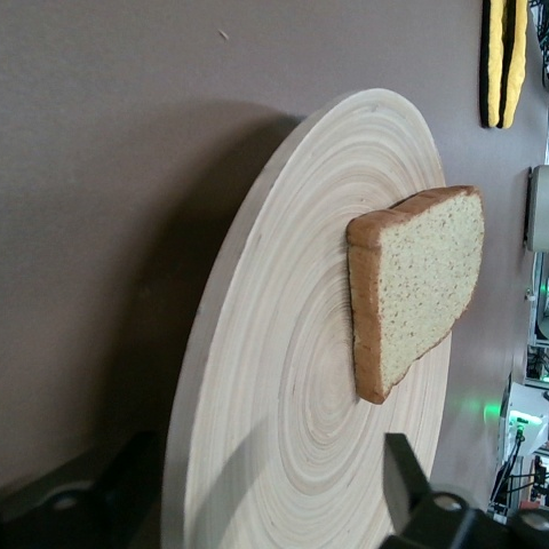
Looking at the image, does the bread located at (422, 276) sit to the right of the end effector? (yes/no) yes
need the TCP aimed at the bread located at (422, 276), camera frame up or down? up
how much left or right till im lined up with the plate located at (296, 379) right by 0.3in
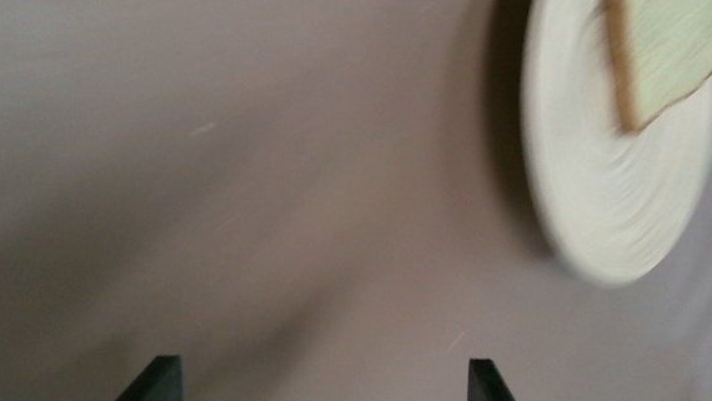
Looking at the image, does the plate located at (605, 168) sit to the right of the end effector? (yes/no) yes
need the TCP aimed at the bread, camera frame up or down? up
how much left or right till im lined up with the bread right by 9.8in
